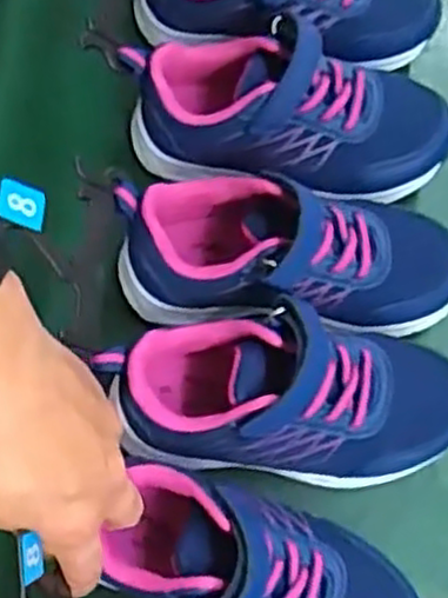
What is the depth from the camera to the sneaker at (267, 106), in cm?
45.3
